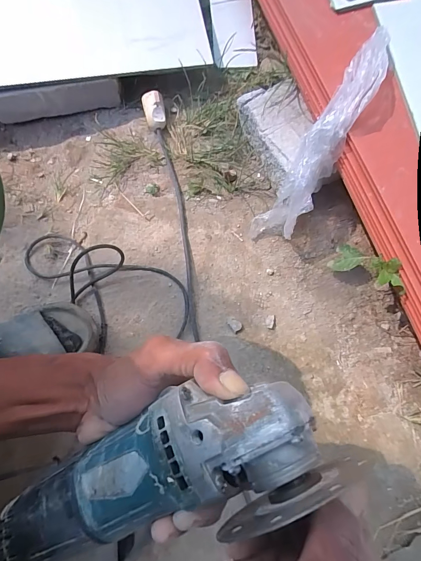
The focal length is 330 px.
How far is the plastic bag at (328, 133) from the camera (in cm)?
52.6
